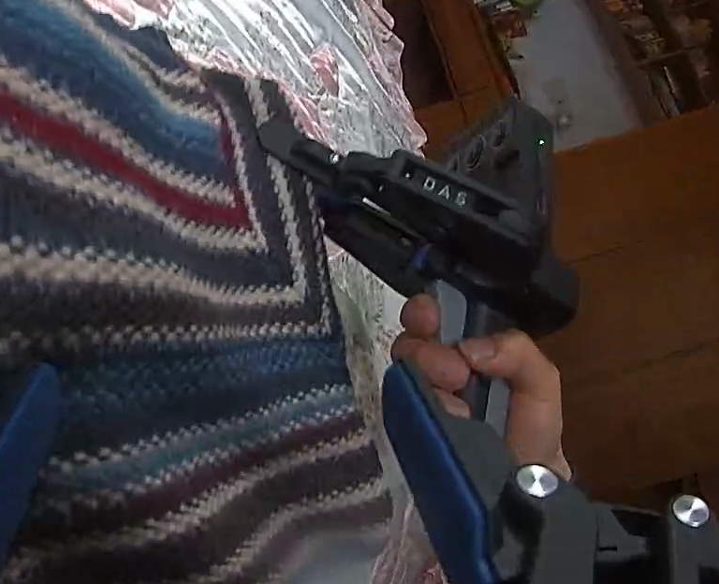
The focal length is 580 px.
Between the surface at <365, 136> and the surface at <638, 459>, the distance is 153 cm.
The actual distance between the surface at <687, 300> and the surface at <684, 430> is close to 40 cm.
From where the picture was taken, the surface at <365, 136> is about 61 cm away.
The straight-line distance between the surface at <535, 221> and the surface at <481, 394> is 8 cm.
The distance from the camera to the surface at <481, 394> comes out to 26 cm.
Of the surface at <678, 7> and the surface at <535, 221>, the one in front from the camera's view is the surface at <535, 221>.
Seen from the camera, the surface at <638, 459> lies at a depth of 163 cm.
The surface at <684, 430> has a depth from the camera of 159 cm.
